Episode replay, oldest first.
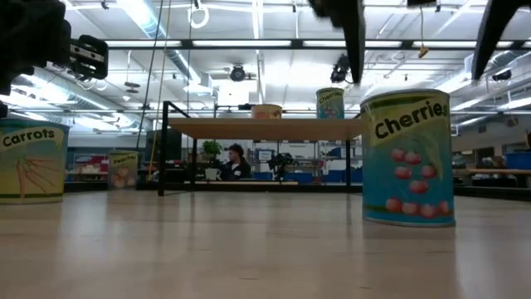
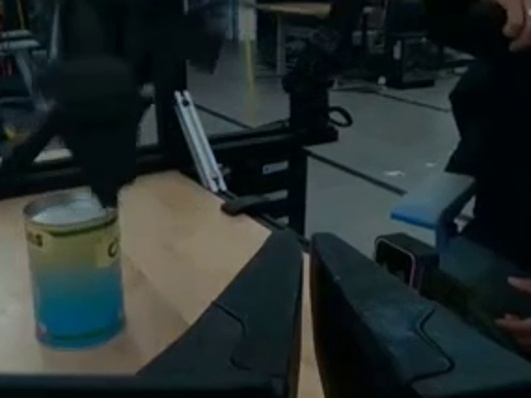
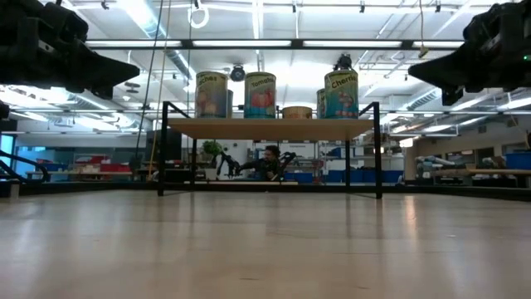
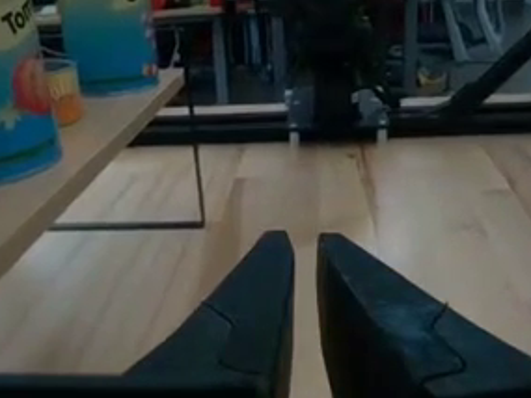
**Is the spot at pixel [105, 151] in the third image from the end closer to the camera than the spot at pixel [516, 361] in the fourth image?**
no

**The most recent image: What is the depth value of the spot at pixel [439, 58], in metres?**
3.321 metres

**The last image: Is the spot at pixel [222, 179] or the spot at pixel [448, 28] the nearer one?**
the spot at pixel [222, 179]

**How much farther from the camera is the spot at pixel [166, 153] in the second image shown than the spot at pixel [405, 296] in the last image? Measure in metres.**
0.734 metres

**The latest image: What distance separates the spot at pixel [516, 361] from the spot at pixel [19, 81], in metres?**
0.254 metres

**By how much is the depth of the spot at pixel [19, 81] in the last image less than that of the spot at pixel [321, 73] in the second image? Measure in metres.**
0.613 metres

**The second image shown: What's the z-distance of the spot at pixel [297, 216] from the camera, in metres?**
0.922 metres

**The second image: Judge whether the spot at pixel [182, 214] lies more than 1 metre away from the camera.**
no

